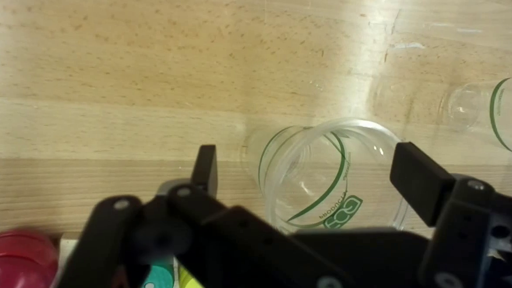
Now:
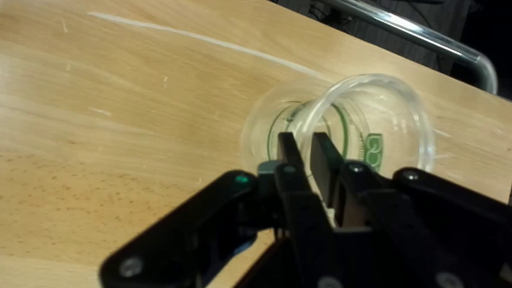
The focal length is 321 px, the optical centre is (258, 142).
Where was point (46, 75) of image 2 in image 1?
out of view
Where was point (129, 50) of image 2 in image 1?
out of view
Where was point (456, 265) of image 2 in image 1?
on the gripper
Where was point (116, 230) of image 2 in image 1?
[230, 74]
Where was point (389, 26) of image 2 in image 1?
out of view
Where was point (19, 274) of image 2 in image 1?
[143, 130]
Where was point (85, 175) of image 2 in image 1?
[184, 12]
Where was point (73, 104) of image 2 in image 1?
out of view
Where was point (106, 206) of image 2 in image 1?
[214, 46]
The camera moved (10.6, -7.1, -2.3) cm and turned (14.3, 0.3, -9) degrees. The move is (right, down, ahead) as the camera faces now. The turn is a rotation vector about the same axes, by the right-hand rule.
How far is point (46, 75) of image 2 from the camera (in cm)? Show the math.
Same point in image 1: out of view, so can't triangulate
Depth by eye ≈ 27.4 cm
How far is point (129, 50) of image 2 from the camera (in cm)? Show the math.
Same point in image 1: out of view, so can't triangulate
Depth by eye ≈ 29.2 cm
